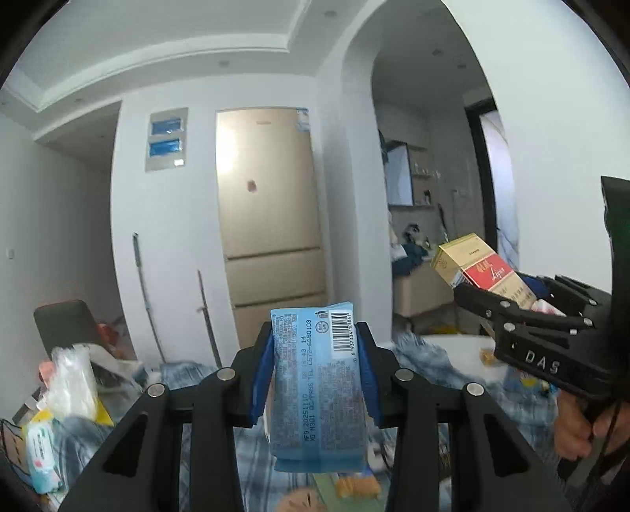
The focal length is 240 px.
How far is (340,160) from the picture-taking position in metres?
1.538

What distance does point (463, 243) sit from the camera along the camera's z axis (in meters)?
0.178

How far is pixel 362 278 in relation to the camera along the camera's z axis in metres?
1.497

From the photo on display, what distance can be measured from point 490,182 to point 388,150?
996 mm

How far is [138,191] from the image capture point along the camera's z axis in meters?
1.371

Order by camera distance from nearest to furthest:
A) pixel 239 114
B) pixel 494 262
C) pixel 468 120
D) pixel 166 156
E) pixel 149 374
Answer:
pixel 494 262 → pixel 149 374 → pixel 239 114 → pixel 166 156 → pixel 468 120

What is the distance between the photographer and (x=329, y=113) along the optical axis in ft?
5.071

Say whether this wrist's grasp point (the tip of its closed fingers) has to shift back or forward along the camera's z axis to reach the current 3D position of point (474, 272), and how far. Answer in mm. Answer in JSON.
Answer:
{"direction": "forward", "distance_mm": 26}

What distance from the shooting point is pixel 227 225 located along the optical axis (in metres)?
1.147

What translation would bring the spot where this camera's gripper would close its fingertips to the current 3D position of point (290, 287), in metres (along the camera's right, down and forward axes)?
(-0.131, 0.083, 1.148)

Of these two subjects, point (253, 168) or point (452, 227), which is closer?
point (253, 168)

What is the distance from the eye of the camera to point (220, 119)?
105.9cm

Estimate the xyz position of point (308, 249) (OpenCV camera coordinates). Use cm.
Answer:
(-3.3, -8.8, 128.9)

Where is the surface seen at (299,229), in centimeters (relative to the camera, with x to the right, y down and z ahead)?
(-8.4, -19.0, 126.0)

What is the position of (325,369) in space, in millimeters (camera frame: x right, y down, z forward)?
(4, 46, 99)

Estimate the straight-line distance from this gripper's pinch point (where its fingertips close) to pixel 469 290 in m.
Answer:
0.114

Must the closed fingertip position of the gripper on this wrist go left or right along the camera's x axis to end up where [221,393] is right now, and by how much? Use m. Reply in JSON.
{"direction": "left", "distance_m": 0.030}

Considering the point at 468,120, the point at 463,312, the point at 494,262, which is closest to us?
the point at 494,262

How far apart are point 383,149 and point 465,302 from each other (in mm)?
1644

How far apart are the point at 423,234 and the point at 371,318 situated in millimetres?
1076

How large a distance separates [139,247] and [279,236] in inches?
43.75

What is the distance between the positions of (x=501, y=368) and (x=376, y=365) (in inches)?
21.71

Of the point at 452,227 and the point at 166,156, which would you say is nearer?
the point at 166,156

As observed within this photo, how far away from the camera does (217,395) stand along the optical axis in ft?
0.214

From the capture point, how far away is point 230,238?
1.158m

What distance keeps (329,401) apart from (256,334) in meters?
1.238

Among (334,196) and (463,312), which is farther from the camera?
(463,312)
